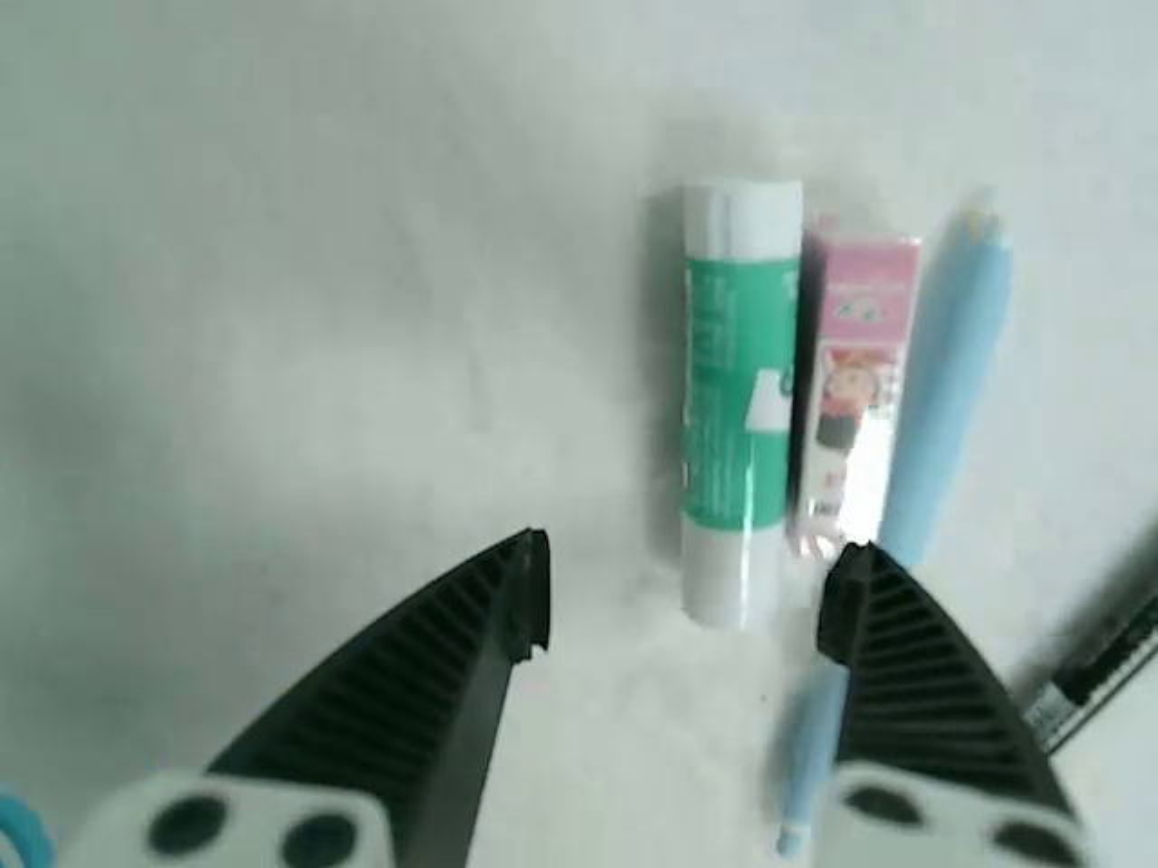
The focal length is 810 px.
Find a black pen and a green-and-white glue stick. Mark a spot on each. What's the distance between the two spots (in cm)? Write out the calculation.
Black pen: at (1104, 671), depth ≈ 17.9 cm
Green-and-white glue stick: at (733, 425), depth ≈ 15.2 cm
Difference across the image ≈ 10.1 cm
Depth difference = 17.9 - 15.2 = 2.7 cm
Total distance = sqrt(difference across the image^2 + depth difference^2) = sqrt(10.1^2 + 2.7^2) = 10.5 cm
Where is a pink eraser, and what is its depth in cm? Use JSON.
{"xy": [849, 387], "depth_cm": 15.5}
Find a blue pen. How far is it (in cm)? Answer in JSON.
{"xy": [923, 454], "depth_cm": 16.6}
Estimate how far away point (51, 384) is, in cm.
16.5
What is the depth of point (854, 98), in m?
0.144
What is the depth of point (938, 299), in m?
0.156
